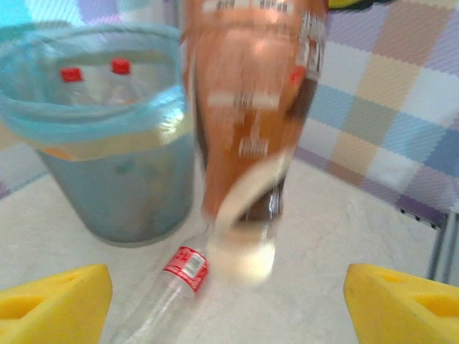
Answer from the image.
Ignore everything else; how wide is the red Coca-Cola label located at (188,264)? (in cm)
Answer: 5.5 centimeters, roughly.
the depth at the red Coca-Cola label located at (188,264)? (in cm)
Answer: The red Coca-Cola label located at (188,264) sits about 40.1 centimeters away.
